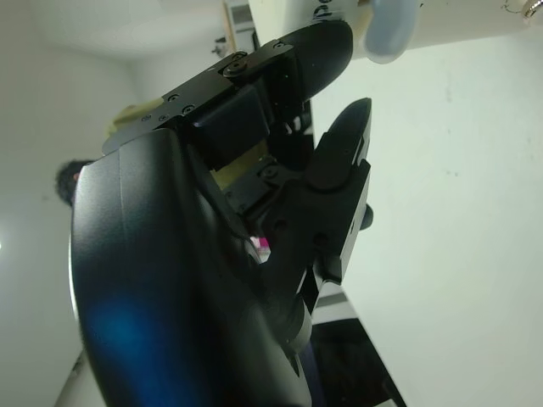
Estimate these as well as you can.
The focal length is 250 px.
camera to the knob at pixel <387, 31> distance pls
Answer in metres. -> 0.091
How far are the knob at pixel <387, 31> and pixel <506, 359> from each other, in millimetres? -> 310
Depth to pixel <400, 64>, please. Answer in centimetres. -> 27.4
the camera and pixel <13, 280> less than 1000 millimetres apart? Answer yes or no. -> No.
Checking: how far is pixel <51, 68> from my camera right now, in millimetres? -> 2622
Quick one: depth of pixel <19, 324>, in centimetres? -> 218.5
